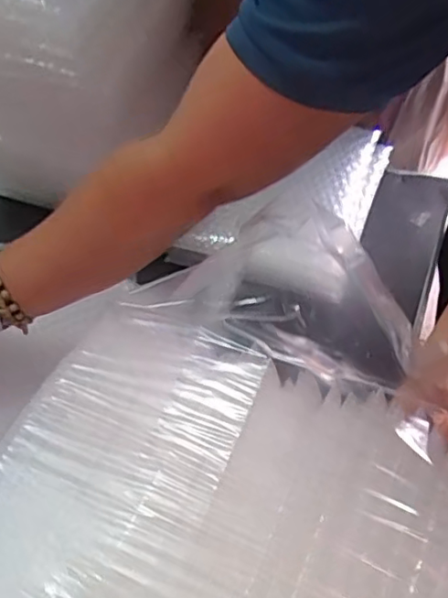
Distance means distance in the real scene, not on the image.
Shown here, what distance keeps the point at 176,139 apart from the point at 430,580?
0.33 meters

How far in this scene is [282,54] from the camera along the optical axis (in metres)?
0.40

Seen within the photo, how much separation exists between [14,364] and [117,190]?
26.6cm

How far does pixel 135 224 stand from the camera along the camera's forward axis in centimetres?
48.3

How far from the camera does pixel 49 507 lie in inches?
13.10

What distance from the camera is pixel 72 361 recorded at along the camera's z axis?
400 millimetres

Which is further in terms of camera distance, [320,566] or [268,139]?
[268,139]

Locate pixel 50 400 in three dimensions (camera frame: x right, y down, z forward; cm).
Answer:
(-11.2, 6.8, 38.1)

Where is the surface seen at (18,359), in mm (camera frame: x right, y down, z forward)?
(-217, 68, 632)

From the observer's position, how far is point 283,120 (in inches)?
17.52

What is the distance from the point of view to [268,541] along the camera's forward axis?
0.30 metres

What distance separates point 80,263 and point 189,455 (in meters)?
0.24

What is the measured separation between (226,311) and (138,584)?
18.6cm

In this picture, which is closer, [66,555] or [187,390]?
[66,555]

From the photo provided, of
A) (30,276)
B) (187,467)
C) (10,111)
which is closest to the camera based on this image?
(187,467)

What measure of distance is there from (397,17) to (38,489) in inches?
13.96

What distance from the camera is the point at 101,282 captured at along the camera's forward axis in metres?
0.54

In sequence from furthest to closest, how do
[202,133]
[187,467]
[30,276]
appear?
[30,276] → [202,133] → [187,467]

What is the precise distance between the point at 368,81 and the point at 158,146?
0.15 m

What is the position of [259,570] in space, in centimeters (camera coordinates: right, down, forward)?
(1.9, 14.7, 29.5)

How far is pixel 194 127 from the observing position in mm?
424

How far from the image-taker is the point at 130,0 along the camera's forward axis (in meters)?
0.66

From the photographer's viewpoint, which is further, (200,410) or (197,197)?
(197,197)
